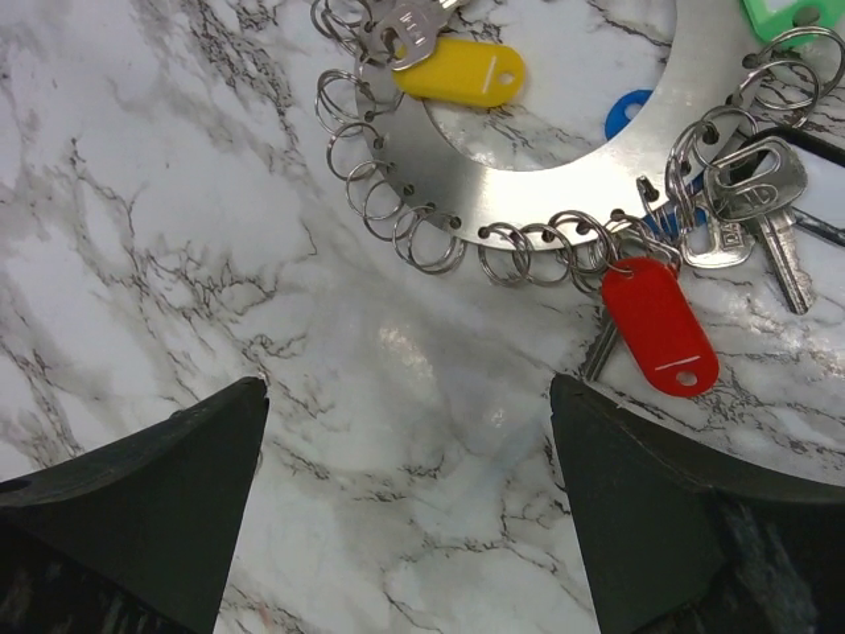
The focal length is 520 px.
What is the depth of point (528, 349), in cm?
18.7
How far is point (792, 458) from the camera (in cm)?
15.9
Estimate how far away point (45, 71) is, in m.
0.270
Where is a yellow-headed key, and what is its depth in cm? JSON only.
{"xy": [468, 73], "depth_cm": 18.0}
